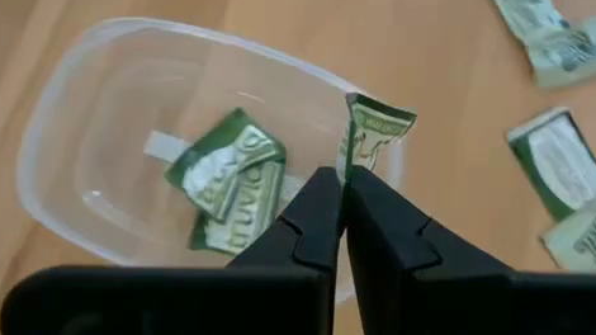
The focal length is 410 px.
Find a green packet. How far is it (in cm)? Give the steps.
Position in the image: (559, 164)
Edges: (533, 119), (584, 202)
Apparent size = √((584 - 533)² + (202 - 119)²) = 97 px
Actual size ≈ 5.1 cm
Depth = focal length · actual size / apparent size = 410 · 5.1 / 97 = 21.6 cm
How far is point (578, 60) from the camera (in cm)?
23.2
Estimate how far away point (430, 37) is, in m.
0.231
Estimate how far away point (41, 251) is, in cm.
18.9
